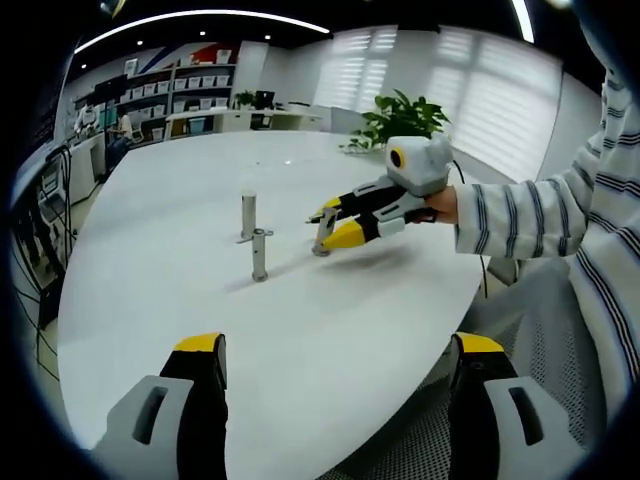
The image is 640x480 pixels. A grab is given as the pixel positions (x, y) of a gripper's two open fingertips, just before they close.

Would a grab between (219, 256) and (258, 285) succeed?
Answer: No

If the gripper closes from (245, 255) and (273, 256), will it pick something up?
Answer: Yes

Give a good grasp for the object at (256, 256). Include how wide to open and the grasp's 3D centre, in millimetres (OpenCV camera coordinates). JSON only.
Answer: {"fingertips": [[240, 258], [277, 252]], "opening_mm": 41, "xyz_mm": [-79, 11, 214]}

